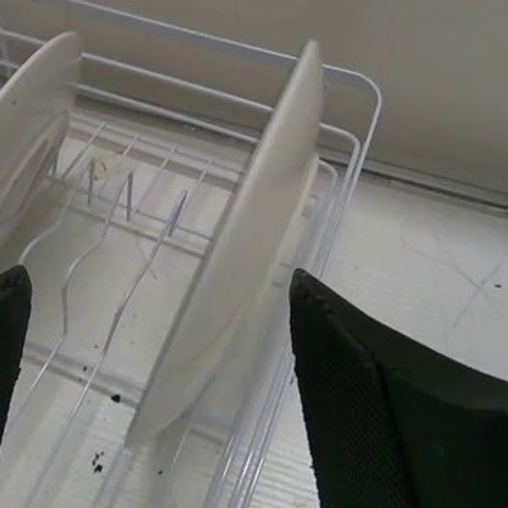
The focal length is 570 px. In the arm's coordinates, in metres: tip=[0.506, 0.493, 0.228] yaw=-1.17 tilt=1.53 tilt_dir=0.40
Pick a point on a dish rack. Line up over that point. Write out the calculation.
Dish rack: pixel (153, 23)
Spot straight below the gripper: (165, 359)
Error right in the picture ≈ -0.014 m
Error up in the picture ≈ 0.236 m
Picture right, in the arm's axes = (cos(yaw), sin(yaw)) = (cos(-1.17), sin(-1.17)) = (0.390, -0.921)
Picture up, in the arm's axes = (-sin(yaw), cos(yaw)) = (0.921, 0.390)
Move = error right × picture right + error up × picture up = -0.014 × (0.390, -0.921) + 0.236 × (0.921, 0.390) = (0.212, 0.105) m
New position = tip + move = (0.506, 0.493) + (0.212, 0.105) = (0.718, 0.598) m
Length of the move = √(0.212² + 0.105²) = 0.237 m
Already lined up (within 0.02 m)? 0.237 ≥ 0.02, so no
